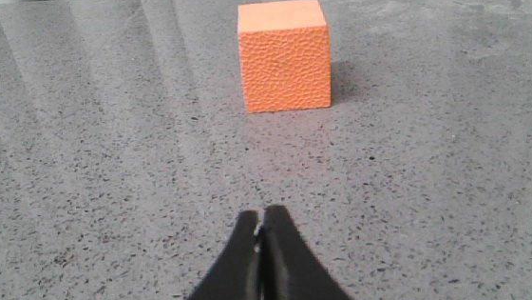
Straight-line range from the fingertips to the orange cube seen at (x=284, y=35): 0.20 m.
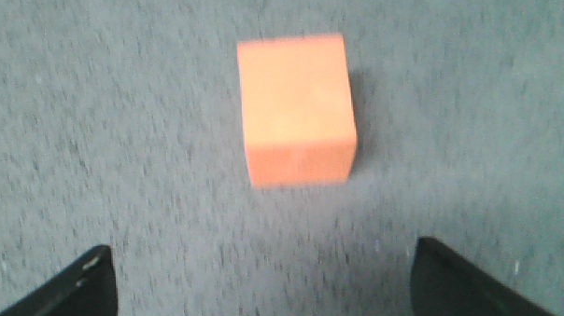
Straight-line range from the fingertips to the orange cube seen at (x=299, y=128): 0.13 m.
